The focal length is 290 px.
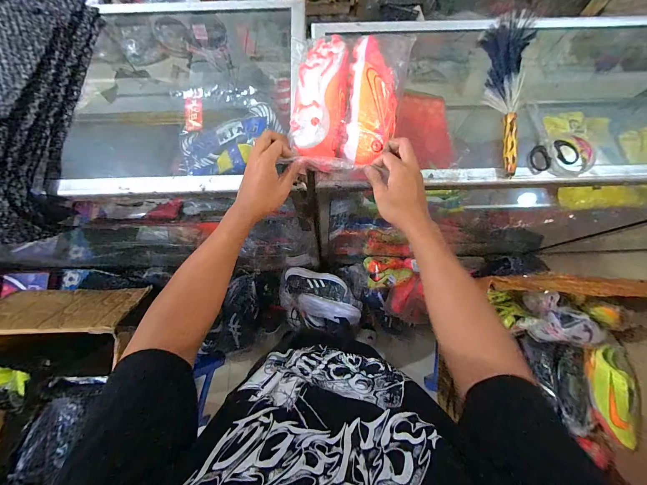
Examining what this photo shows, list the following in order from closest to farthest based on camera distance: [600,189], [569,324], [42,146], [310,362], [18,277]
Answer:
[310,362] → [42,146] → [600,189] → [569,324] → [18,277]

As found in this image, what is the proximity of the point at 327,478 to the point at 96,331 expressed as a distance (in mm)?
676

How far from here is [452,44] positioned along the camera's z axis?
169.2cm

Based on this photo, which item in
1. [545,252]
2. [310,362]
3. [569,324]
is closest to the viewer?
[310,362]

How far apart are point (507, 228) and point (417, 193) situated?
3.347 ft

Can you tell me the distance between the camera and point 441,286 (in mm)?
424

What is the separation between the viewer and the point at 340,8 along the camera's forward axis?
1.58 m

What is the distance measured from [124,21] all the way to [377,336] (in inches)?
88.43

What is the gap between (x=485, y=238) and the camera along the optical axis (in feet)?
4.36

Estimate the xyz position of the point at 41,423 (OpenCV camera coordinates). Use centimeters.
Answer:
(-75.0, 48.3, 77.4)

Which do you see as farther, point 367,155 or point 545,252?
point 545,252

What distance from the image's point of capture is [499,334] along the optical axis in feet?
1.20

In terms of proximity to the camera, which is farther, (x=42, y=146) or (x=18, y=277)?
(x=18, y=277)

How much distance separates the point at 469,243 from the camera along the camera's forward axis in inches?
54.34

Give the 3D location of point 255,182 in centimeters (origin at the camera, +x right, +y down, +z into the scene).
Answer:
(-10.8, -9.6, 46.3)

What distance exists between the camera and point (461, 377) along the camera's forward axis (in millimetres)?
384

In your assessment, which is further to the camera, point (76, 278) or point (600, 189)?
point (76, 278)

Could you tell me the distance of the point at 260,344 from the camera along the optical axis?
4.357ft

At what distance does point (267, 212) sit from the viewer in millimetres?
476

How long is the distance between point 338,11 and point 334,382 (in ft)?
6.16

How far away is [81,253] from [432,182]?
1349 millimetres

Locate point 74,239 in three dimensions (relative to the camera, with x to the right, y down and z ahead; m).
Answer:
(-0.982, -0.012, 1.150)

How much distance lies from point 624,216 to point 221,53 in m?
2.38
